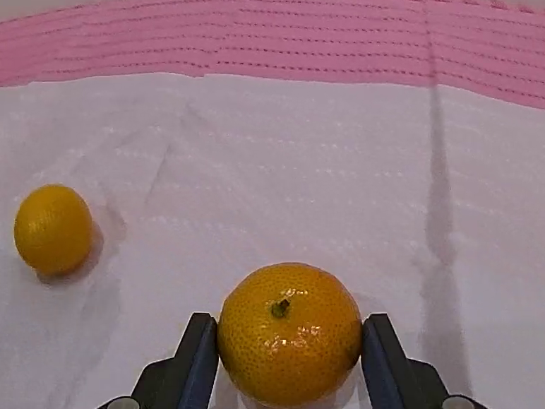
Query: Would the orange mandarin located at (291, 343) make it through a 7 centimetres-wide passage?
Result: yes
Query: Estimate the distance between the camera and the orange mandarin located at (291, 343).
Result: The orange mandarin located at (291, 343) sits about 10.0 centimetres away.
